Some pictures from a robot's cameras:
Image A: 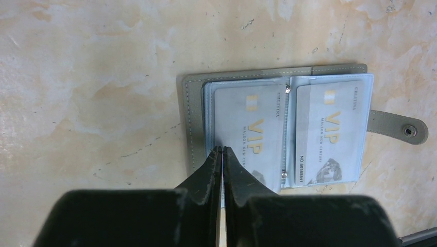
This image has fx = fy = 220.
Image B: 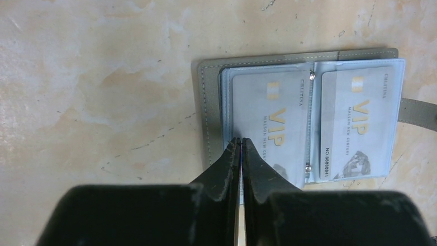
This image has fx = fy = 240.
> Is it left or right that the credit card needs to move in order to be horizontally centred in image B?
Left
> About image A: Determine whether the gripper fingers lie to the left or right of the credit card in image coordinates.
Left
